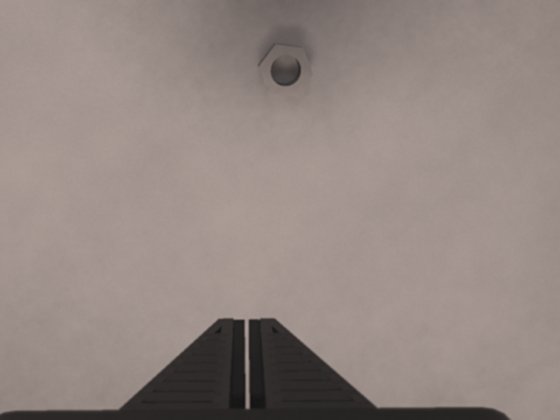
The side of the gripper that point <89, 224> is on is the left.
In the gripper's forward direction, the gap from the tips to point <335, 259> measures 10 cm.
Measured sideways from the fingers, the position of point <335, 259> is 4 cm right.
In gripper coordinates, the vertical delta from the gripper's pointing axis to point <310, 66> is 5 cm up.
